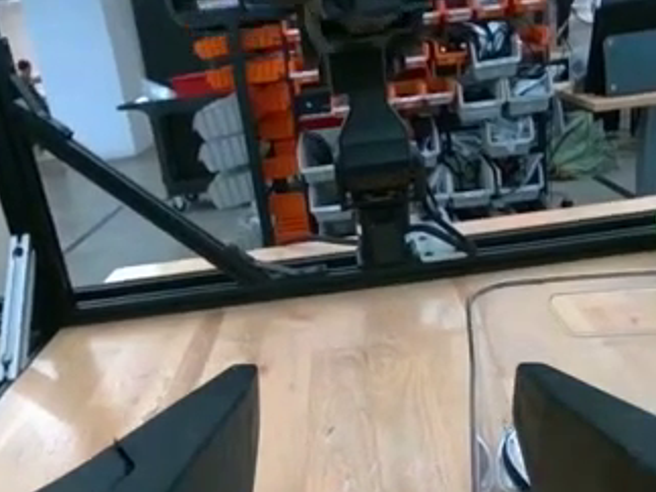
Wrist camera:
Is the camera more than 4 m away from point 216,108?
No.

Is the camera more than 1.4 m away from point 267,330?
No.

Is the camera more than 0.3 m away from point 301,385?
Yes.

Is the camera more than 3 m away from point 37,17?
Yes.

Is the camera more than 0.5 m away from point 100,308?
Yes.

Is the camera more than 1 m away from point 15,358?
No.

